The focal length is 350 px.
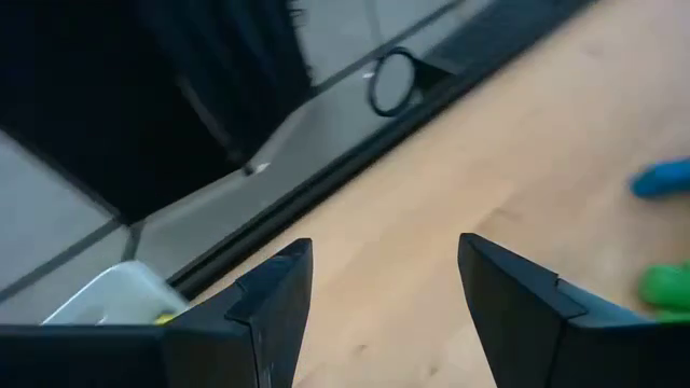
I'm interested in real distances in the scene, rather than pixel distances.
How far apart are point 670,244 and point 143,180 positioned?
143.8 cm

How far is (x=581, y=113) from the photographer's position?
34.0 cm

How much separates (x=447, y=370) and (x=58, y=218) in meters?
1.943

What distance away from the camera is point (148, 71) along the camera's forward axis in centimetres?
104.6

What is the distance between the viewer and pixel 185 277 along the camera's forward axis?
294 millimetres

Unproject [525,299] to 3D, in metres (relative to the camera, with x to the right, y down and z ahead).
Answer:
(0.036, 0.021, 0.071)

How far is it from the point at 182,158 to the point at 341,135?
2.131 feet

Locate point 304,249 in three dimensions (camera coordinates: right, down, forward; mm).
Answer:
(-12, 14, 95)

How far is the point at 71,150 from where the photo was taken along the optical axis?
108.8cm

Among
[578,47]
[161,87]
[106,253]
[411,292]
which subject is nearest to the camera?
[411,292]

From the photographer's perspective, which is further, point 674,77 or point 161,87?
point 161,87

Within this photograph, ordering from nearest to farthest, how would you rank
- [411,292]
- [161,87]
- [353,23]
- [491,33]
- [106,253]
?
[411,292], [491,33], [161,87], [106,253], [353,23]

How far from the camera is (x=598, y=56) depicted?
380mm

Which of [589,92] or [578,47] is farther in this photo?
[578,47]

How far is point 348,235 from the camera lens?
12.22 inches

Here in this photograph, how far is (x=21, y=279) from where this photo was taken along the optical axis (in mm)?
1445

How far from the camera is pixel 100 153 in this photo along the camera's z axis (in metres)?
1.141

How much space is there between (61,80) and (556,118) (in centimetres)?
120.0

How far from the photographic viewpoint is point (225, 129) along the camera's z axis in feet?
4.341

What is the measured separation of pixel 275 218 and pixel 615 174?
0.977 feet

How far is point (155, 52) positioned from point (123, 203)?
1.970 feet

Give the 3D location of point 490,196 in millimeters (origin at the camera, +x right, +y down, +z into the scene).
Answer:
(125, -1, 307)

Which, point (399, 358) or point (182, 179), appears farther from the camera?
point (182, 179)
